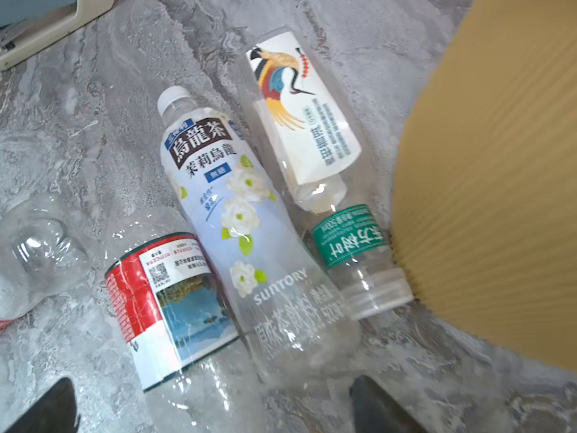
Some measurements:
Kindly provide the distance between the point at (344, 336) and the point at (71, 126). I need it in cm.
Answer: 28.5
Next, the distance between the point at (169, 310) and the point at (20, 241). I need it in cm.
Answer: 10.2
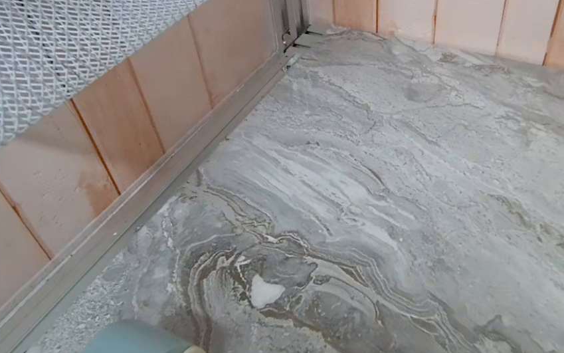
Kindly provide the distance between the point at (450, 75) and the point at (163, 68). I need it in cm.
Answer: 25.9
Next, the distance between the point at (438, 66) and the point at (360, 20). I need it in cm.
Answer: 13.1
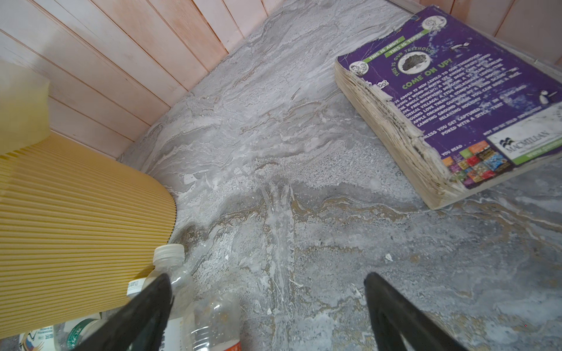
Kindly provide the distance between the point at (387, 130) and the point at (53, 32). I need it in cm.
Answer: 56.5
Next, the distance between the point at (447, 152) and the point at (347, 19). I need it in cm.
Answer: 25.8
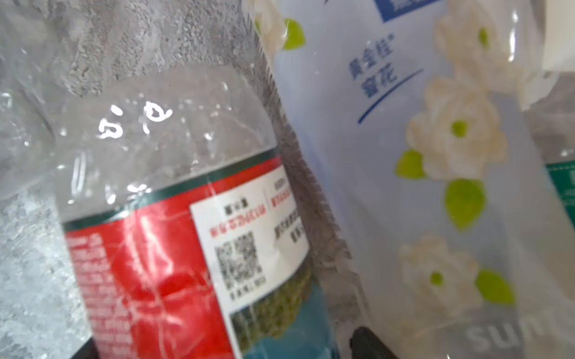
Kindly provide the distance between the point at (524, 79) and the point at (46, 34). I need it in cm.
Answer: 17.5
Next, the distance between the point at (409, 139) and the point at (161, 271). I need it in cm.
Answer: 6.3
